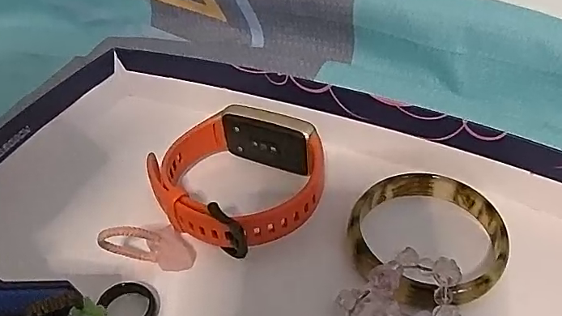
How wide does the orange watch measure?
Probably around 67 millimetres.
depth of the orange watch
204 millimetres.
